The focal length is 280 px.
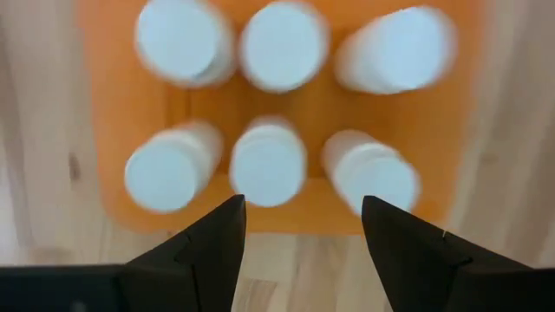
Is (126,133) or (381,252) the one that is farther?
(126,133)

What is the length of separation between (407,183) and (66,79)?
0.800ft

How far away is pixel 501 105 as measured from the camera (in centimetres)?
22.6

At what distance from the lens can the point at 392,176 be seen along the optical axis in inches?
5.68

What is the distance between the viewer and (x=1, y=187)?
22.4 centimetres

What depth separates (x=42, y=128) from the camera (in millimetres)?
214

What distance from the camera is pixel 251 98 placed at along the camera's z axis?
0.206m

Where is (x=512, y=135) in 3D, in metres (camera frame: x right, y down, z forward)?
(0.195, -0.020, 0.232)

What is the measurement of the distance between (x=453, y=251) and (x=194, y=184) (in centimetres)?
10.8

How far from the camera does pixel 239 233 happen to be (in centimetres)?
9.3

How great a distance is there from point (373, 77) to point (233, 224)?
0.336 feet

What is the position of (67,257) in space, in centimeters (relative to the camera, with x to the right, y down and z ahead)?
(-18.5, 8.6, 24.1)

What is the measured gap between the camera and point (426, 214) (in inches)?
9.37

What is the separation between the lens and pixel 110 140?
21.9 cm

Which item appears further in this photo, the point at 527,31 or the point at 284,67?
the point at 527,31

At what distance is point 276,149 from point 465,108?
0.566 ft
